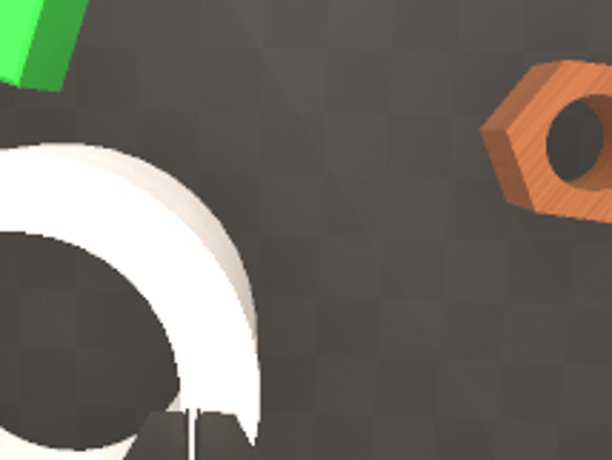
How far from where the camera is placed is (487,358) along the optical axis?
0.216 metres

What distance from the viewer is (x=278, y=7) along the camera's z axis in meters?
0.194

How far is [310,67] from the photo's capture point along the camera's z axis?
0.647 ft

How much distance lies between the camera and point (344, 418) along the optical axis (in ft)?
0.705
